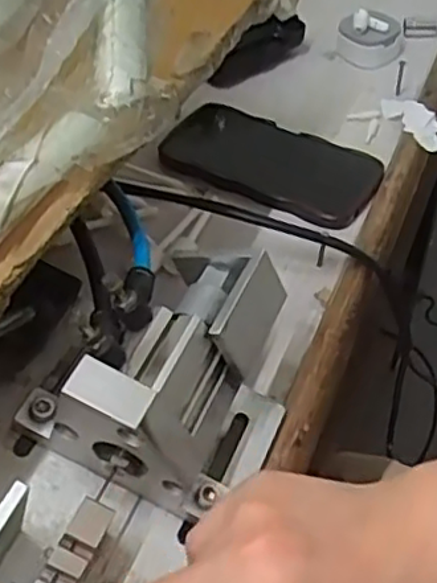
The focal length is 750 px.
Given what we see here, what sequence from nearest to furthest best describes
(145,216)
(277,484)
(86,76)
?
(277,484) → (86,76) → (145,216)

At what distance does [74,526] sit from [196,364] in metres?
0.09

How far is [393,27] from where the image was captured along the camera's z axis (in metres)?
0.68

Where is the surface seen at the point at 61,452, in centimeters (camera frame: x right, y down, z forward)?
(-7.7, 8.0, 38.1)

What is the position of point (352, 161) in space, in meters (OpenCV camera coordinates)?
(0.104, -0.101, 0.570)

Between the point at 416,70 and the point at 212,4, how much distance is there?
294mm

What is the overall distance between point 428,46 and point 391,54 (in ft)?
0.17

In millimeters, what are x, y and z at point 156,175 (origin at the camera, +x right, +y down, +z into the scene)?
(-48, -91, 588)

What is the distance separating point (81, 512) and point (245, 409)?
0.385 ft

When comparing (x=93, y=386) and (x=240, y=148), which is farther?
(x=240, y=148)

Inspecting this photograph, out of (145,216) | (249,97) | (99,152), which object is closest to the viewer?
(99,152)

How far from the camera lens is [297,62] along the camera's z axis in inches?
27.49

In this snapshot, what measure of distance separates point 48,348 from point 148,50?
6.84 inches

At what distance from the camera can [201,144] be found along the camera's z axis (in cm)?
59.4

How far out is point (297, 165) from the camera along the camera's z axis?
1.858ft

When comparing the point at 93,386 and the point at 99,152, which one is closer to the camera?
the point at 93,386

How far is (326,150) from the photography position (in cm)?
58.5

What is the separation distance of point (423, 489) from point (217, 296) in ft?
0.50

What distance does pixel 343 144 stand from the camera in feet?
1.95

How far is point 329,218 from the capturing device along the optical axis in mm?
537

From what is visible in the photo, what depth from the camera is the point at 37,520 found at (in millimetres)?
361

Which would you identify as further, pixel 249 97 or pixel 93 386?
pixel 249 97

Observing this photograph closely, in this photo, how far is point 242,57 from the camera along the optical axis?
2.298 feet
